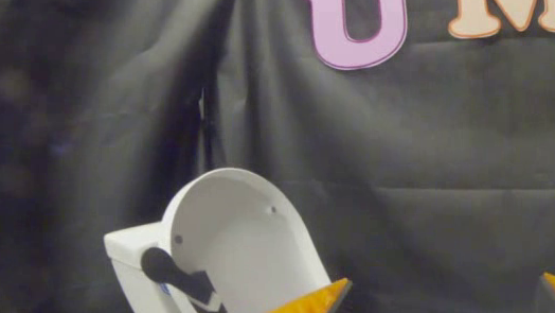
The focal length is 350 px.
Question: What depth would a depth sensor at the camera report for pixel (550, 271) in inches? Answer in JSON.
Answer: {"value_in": 23.5}

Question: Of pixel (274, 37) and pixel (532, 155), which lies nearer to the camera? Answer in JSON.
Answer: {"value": "pixel (532, 155)"}

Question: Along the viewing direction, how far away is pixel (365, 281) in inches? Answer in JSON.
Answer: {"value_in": 36.3}

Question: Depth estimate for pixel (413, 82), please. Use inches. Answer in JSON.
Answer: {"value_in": 30.6}

